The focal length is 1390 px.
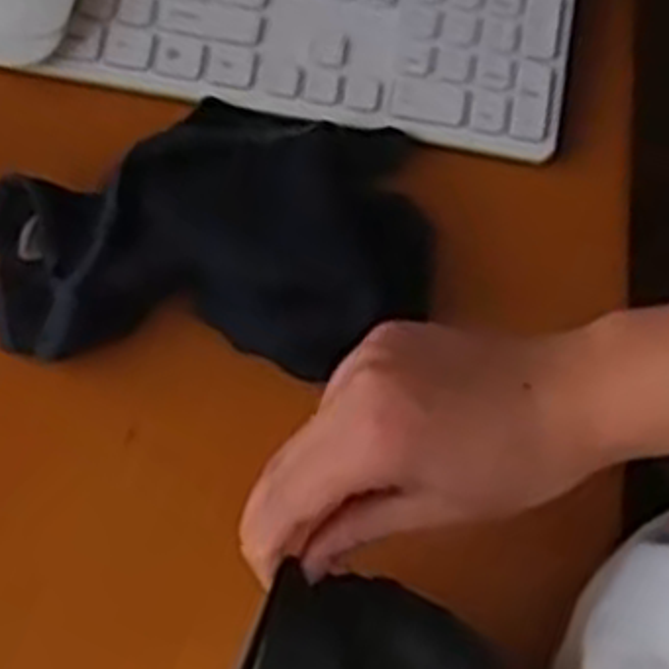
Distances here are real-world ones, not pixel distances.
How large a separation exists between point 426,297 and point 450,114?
0.311 feet

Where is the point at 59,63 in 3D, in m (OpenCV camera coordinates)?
(-0.130, -0.128, 0.642)

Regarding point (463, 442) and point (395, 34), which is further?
point (395, 34)

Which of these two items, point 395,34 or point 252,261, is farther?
point 395,34

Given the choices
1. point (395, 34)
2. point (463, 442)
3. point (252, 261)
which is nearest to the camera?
point (463, 442)

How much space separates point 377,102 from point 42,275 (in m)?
0.180

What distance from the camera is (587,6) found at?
0.696m

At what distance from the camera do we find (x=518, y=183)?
0.663 meters

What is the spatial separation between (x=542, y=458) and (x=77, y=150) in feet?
0.889

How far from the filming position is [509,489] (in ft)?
1.622

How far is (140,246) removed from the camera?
23.53 inches

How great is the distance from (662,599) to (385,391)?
119 millimetres

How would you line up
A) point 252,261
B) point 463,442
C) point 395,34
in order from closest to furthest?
point 463,442 < point 252,261 < point 395,34

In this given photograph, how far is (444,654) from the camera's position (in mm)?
498

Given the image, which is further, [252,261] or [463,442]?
[252,261]

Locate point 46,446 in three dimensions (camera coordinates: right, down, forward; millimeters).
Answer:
(-131, 51, 623)

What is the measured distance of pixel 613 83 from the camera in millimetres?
684

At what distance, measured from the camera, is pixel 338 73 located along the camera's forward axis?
0.657 meters

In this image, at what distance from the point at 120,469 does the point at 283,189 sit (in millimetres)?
146

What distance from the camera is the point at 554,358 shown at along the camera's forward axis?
1.635 ft

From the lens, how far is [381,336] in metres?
0.504

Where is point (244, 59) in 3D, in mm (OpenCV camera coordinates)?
(-43, -131, 652)
